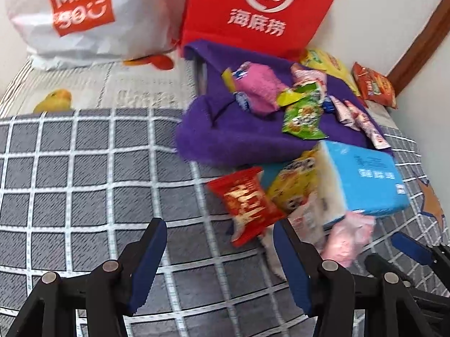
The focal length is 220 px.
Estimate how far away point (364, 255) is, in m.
0.22
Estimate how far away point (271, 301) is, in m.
0.17
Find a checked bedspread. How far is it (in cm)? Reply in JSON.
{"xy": [62, 186], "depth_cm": 17.0}
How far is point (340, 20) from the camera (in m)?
0.40
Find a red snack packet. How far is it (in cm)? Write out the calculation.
Position in the image: (248, 200)
Endpoints: (233, 172), (261, 234)
Apparent span = sqrt((261 - 233)**2 + (234 - 172)**2) = 68 px
Physical span ~ 6.5 cm
Distance from the camera = focal length * physical span / apparent span = 220 * 6.5 / 68 = 21.0 cm
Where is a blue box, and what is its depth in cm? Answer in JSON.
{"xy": [362, 182], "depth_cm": 20.4}
